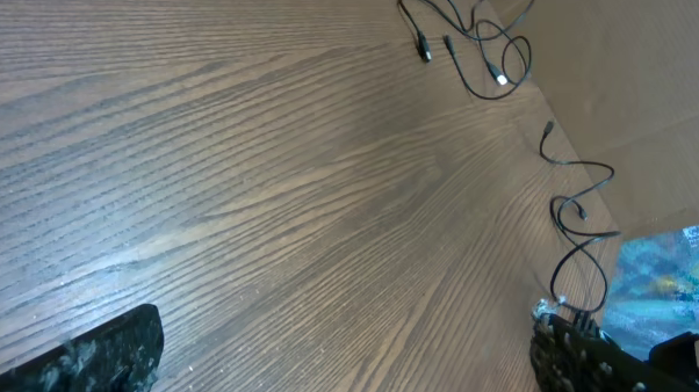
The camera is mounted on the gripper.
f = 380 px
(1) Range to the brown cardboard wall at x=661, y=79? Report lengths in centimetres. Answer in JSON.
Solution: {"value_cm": 71.9}
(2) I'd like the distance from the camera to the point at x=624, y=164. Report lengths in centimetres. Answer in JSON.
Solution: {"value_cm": 80.4}
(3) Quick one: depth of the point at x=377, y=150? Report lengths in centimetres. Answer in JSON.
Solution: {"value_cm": 41.8}
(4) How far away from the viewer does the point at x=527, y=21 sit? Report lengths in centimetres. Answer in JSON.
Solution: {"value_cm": 82.8}
